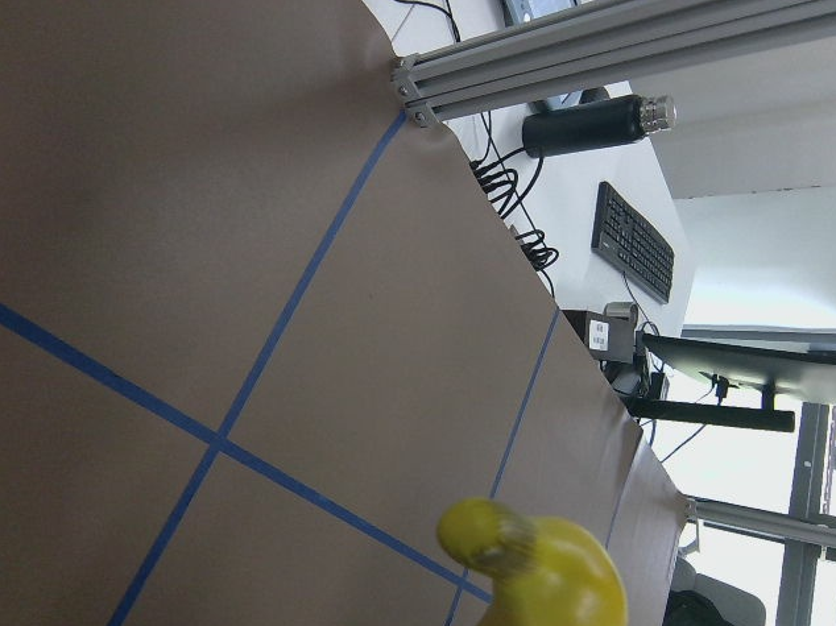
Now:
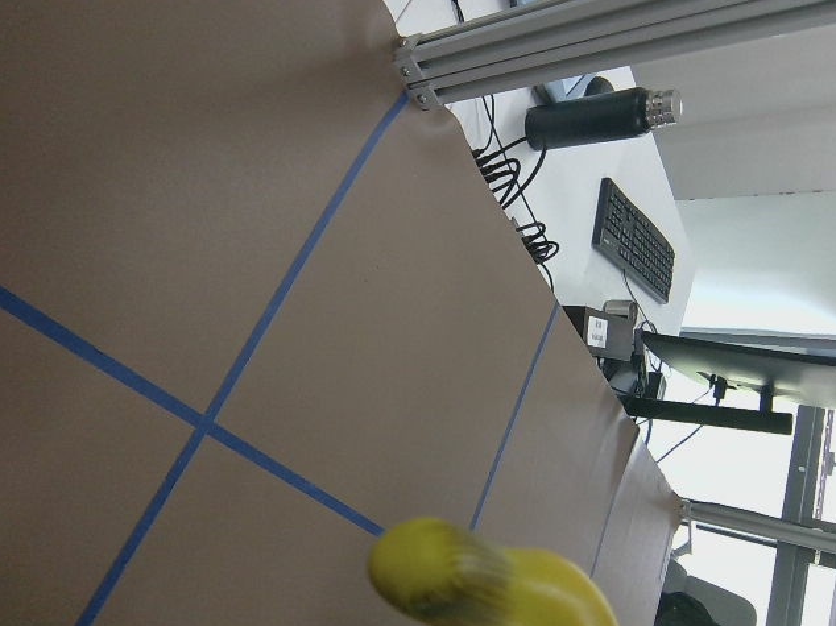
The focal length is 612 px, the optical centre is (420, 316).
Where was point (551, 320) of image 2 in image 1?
[553, 327]
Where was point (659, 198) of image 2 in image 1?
[657, 198]
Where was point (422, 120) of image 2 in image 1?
[421, 137]
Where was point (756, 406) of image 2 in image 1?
[758, 404]
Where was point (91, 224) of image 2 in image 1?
[105, 253]
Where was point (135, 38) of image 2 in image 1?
[143, 72]
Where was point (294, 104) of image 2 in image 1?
[297, 127]
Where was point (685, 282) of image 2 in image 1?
[685, 282]
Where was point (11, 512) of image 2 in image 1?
[35, 532]
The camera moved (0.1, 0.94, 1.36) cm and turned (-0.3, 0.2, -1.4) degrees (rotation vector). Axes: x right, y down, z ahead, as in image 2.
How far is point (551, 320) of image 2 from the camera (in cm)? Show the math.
In image 1: (553, 327)
Lens distortion: small
Without the rotation = (553, 327) rotated by (0.3, -0.2, 1.4) degrees = (550, 327)
Parallax in y = 327 - 320 = 7 px, too small to triangulate
Estimated depth ≈ 86.4 cm
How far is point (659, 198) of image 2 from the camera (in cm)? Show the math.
In image 1: (657, 198)
Lens distortion: small
Without the rotation = (657, 198) rotated by (0.3, -0.2, 1.4) degrees = (658, 201)
Parallax in y = 201 - 198 = 3 px, too small to triangulate
Estimated depth ≈ 148.9 cm
